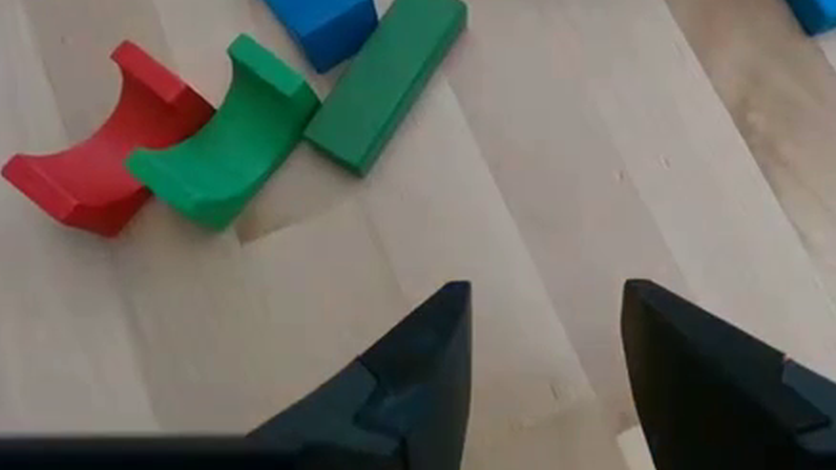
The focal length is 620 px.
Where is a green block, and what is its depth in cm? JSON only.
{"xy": [376, 92], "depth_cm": 22.4}
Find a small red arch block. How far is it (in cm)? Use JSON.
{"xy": [75, 180], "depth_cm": 20.7}
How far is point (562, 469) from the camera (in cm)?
21.0
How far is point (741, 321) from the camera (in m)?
0.221
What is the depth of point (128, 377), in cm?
21.5
